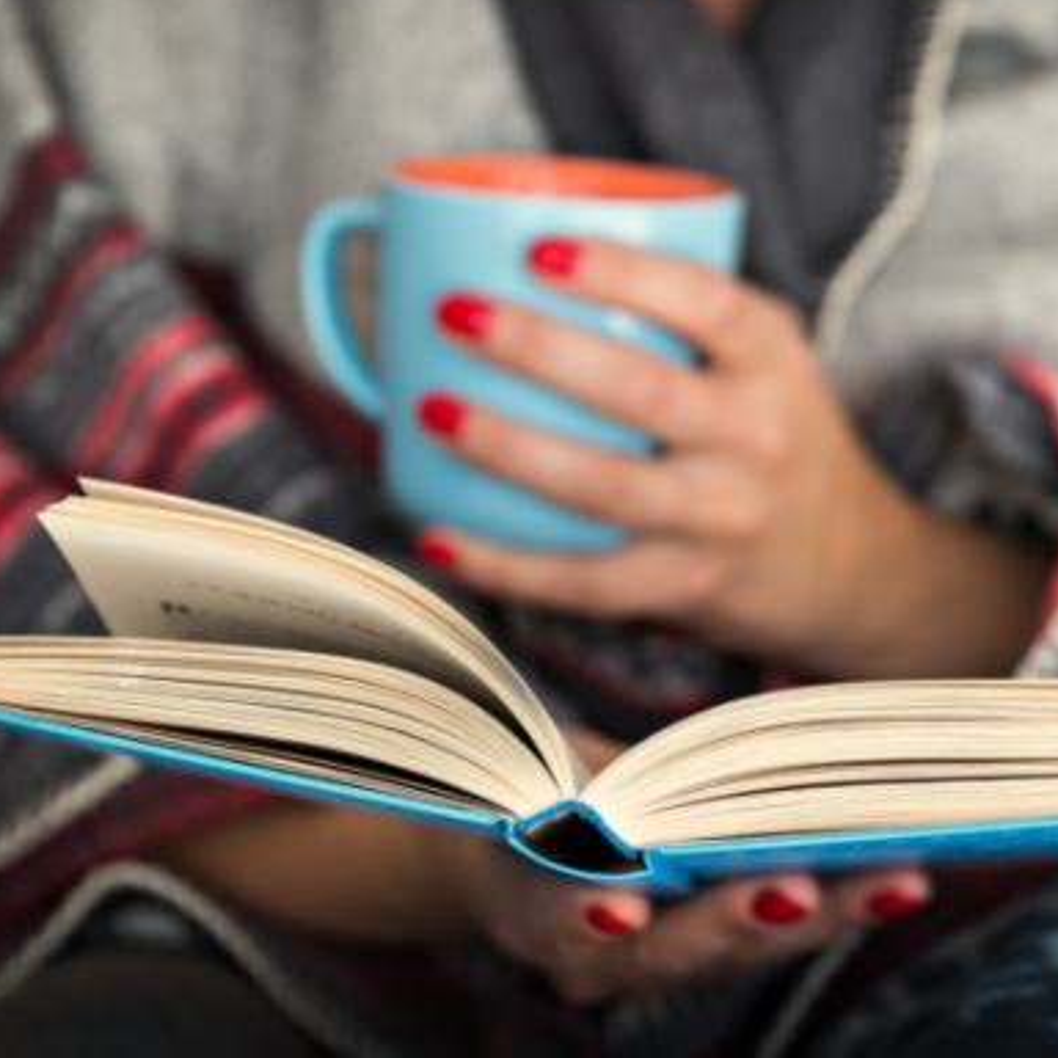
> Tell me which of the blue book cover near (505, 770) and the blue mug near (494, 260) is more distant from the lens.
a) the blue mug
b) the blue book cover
a
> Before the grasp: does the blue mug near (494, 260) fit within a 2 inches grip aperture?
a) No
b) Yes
a
